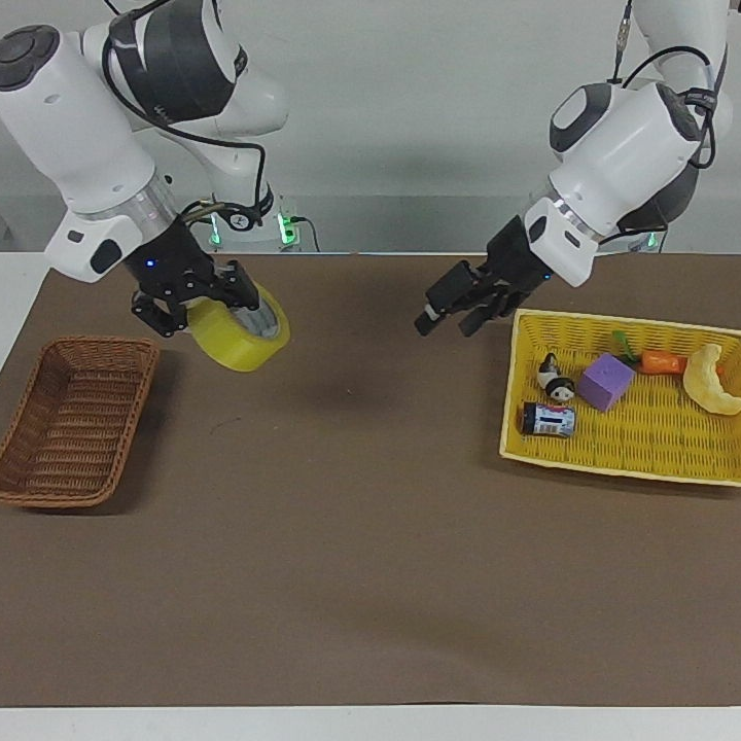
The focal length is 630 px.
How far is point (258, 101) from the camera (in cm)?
110.7
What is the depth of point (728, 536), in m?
0.910
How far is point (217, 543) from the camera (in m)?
0.896
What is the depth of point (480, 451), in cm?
99.1
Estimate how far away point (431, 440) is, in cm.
100.0
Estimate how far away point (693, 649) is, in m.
0.822
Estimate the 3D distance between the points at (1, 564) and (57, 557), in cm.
7.3
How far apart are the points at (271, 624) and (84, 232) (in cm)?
53.9
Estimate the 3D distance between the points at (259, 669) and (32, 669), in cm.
28.5
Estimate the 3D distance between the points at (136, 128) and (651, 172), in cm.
47.6
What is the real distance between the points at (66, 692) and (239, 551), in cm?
25.7
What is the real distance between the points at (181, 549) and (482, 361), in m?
0.558
